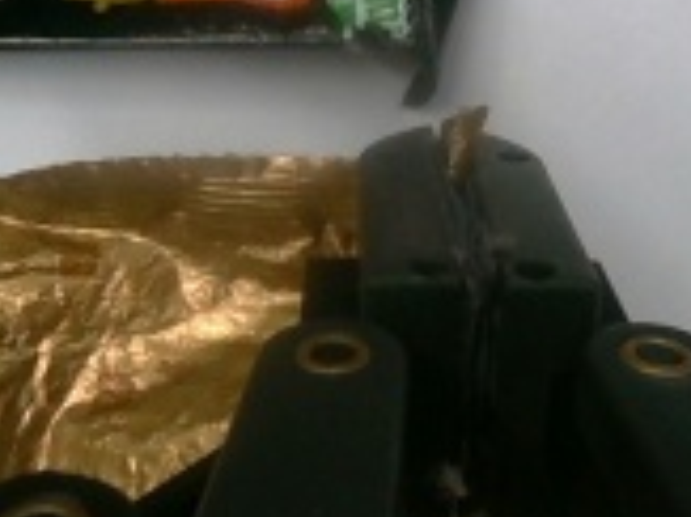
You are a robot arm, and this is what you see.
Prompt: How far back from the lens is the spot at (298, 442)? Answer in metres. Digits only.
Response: 0.066

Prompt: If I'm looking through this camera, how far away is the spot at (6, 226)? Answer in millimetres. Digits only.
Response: 147

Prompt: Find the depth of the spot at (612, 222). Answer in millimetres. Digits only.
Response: 190

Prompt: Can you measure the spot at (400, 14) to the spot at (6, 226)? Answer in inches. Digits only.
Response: 3.2

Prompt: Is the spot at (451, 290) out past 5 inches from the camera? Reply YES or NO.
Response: NO

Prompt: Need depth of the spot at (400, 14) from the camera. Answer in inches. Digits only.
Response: 6.9

